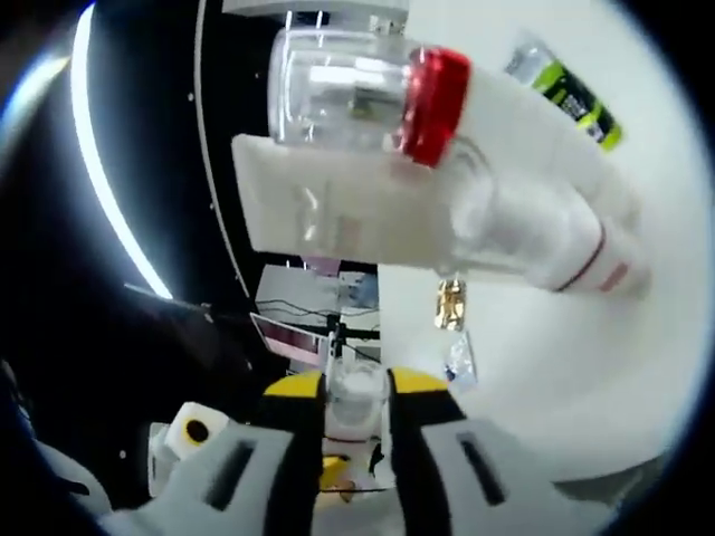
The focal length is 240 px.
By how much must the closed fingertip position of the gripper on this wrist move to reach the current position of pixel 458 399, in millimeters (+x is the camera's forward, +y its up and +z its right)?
(77, -87, 99)

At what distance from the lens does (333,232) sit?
0.298 ft

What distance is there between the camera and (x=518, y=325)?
0.145 metres

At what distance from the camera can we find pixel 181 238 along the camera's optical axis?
2380 mm

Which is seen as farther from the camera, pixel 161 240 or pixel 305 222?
pixel 161 240

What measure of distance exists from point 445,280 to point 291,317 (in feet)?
15.205

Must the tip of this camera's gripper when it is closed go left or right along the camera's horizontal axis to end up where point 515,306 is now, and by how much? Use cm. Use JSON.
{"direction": "right", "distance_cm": 11.6}

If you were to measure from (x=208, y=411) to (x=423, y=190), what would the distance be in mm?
245

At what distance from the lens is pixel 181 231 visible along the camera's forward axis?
235.3cm

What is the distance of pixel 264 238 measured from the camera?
0.330 ft

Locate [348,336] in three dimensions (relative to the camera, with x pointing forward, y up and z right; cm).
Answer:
(78.6, -24.3, -2.6)

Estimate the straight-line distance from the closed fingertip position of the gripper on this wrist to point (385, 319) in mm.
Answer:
468

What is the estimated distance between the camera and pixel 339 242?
95 mm

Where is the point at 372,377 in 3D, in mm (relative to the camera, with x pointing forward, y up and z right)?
(111, -57, 9)

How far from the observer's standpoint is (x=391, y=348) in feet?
1.647

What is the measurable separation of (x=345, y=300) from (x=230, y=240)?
2380 mm

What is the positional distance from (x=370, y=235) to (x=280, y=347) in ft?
2.697

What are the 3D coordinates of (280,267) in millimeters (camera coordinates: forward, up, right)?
(4982, -23, -1635)

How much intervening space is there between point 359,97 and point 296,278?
16.214ft

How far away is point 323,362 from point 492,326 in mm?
720

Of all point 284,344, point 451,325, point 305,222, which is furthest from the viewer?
point 284,344

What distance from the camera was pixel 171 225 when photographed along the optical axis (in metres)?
2.143

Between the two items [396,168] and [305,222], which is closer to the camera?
[396,168]

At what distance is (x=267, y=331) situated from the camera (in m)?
0.697

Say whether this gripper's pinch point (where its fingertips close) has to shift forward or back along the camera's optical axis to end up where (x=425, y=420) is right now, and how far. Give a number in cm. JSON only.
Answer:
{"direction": "back", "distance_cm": 6.7}

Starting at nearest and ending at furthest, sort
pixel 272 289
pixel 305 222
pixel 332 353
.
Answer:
pixel 305 222 → pixel 332 353 → pixel 272 289

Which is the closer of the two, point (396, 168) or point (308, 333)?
point (396, 168)
